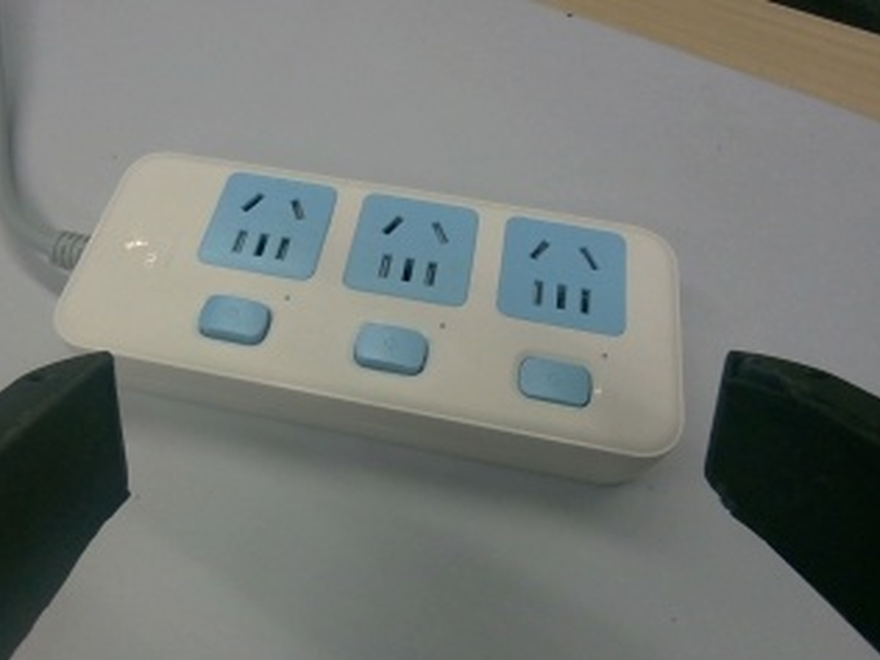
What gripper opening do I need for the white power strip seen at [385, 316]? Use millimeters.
approximately 71mm
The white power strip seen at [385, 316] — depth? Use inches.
approximately 6.3in
